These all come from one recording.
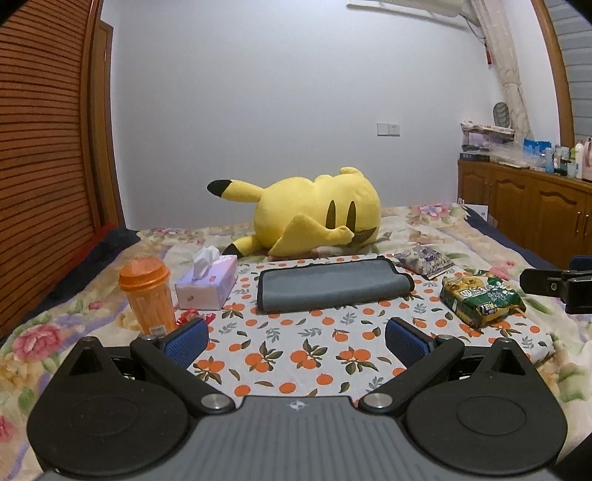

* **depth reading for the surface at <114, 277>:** 0.62m
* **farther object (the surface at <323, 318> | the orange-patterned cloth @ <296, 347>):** the surface at <323, 318>
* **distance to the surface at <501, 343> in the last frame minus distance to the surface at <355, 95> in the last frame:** -1.52m
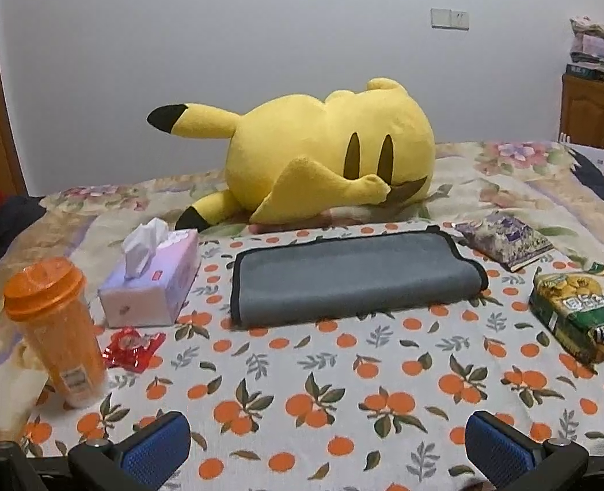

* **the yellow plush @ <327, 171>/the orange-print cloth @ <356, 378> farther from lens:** the yellow plush
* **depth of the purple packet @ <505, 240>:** 0.56m
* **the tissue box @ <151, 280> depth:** 0.46m
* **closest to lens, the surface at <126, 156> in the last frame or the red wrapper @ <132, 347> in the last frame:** the red wrapper @ <132, 347> in the last frame
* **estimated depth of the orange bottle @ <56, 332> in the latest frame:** 0.32m
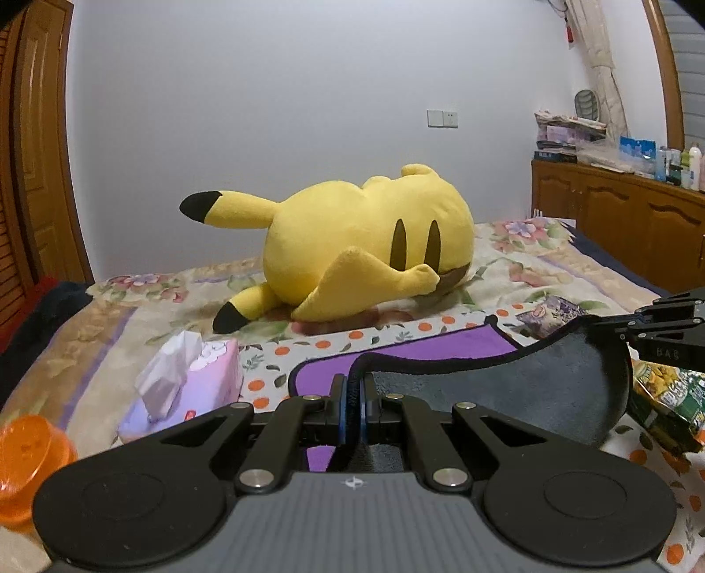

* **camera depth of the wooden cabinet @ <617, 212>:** 1.07m
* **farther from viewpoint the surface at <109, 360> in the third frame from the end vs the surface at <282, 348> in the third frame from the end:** the surface at <282, 348> in the third frame from the end
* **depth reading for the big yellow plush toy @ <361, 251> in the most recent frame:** 0.43m
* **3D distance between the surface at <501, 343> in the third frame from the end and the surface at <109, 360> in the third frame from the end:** 0.14m
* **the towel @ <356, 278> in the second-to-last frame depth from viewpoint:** 0.51m
